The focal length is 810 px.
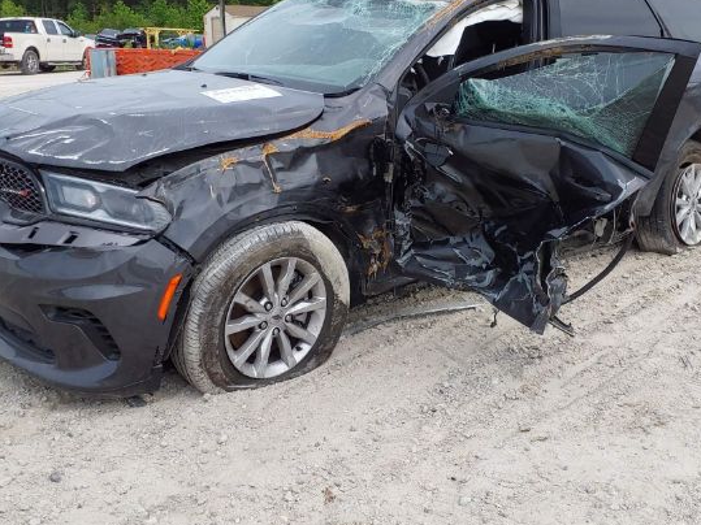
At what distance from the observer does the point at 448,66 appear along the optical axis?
399 centimetres

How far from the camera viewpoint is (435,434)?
325 centimetres

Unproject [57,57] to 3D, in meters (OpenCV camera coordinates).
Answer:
(-10.13, -7.10, 27.82)

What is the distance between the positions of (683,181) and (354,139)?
266 cm

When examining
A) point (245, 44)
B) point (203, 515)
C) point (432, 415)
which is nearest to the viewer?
point (203, 515)

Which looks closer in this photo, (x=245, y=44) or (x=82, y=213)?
(x=82, y=213)

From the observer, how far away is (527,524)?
8.88 ft

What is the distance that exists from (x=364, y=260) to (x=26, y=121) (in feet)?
5.15

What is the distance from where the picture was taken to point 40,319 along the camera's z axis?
3.14m

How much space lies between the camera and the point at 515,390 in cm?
361

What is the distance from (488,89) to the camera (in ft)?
11.5

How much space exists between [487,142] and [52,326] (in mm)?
1935

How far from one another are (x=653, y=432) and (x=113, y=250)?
2.22 meters

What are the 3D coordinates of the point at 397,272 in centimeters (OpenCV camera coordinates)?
(22, 4, 385)

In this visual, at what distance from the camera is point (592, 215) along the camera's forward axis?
11.0 feet

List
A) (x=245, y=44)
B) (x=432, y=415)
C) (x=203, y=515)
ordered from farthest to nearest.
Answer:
(x=245, y=44) > (x=432, y=415) > (x=203, y=515)

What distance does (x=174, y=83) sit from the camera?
3.88 metres

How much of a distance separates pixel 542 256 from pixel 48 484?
85.3 inches

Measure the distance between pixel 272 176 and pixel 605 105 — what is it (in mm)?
1456

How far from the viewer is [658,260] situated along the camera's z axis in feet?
17.5

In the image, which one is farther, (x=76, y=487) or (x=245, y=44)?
(x=245, y=44)

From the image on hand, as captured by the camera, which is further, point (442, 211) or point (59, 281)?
point (442, 211)

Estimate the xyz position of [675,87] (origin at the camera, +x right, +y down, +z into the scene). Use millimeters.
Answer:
(1360, -732, 3333)
